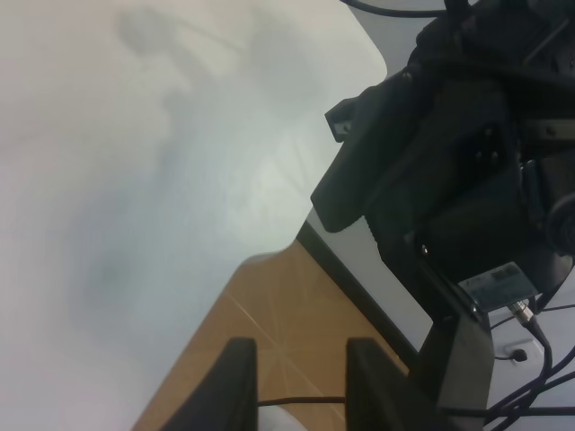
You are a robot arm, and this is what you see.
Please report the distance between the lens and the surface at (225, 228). 33.6 centimetres
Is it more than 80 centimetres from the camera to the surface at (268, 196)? No
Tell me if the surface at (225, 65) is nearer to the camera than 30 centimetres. No
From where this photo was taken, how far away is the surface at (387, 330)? 174.9 centimetres
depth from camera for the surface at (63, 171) 27.2 centimetres
